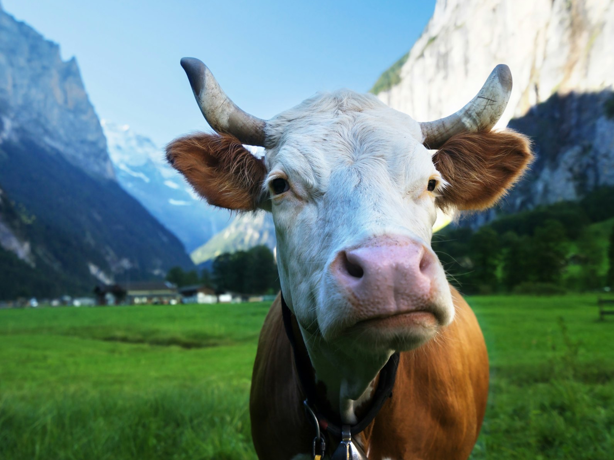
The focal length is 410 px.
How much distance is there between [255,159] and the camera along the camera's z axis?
244cm

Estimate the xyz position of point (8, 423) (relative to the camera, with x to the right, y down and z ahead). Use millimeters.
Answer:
(-3809, 2477, 5060)

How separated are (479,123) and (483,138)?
0.30 feet

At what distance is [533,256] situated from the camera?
18263 millimetres

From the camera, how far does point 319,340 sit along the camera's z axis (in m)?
1.95

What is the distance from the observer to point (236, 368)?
13881 mm

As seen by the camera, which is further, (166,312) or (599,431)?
(166,312)

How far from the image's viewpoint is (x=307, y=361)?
7.54 feet

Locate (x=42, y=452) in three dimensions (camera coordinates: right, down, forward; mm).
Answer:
(-2891, 2425, 4352)

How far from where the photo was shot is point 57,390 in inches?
351

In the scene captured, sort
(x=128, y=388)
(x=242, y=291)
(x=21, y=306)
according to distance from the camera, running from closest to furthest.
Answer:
1. (x=128, y=388)
2. (x=242, y=291)
3. (x=21, y=306)

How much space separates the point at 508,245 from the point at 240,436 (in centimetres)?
1887

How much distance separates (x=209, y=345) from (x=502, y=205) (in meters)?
23.7

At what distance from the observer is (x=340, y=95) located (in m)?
2.54

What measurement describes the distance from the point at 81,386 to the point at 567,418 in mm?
10408

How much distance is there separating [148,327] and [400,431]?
94.4 ft

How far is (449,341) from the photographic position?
292cm

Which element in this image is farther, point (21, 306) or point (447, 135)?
point (21, 306)

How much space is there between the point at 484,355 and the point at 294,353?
2.62 metres

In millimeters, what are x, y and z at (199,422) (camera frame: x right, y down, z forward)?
(-1505, 2694, 5692)

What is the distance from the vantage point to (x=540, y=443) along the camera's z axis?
17.2 feet

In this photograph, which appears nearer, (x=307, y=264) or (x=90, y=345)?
(x=307, y=264)

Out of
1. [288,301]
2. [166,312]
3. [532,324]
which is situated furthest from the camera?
[166,312]
